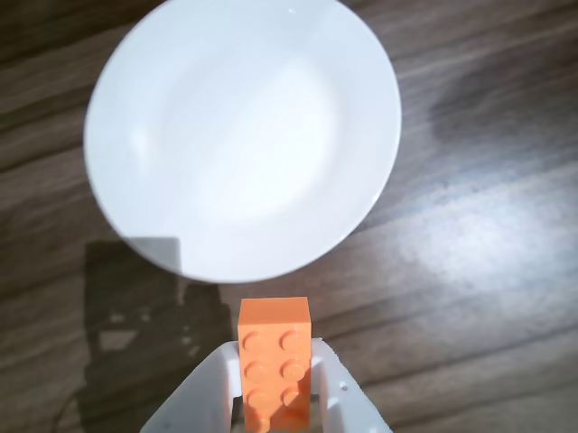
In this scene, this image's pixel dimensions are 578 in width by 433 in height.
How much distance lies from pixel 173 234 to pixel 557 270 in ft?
0.705

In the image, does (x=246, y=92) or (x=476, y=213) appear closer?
(x=476, y=213)

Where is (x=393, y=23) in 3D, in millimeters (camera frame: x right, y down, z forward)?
(87, -143, 212)

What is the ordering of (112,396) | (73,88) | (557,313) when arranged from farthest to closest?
(73,88) > (112,396) > (557,313)

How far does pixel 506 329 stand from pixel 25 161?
33.4 cm

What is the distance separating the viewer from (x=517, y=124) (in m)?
0.187

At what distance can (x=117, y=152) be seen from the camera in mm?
202

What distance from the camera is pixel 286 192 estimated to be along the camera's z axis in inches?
7.43

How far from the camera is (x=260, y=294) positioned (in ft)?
0.633

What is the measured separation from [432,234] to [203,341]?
0.150 meters

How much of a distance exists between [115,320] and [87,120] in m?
0.129

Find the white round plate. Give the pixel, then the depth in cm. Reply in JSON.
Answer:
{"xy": [242, 136], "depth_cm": 20.6}

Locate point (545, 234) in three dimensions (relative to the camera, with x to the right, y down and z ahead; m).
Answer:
(0.157, -0.001, 0.174)

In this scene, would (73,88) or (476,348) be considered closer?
(476,348)

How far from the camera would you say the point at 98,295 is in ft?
0.681

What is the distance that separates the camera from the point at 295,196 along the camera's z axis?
0.609ft

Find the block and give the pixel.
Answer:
(275, 360)

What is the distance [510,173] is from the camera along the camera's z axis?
18.2cm

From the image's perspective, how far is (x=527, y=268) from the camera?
172mm
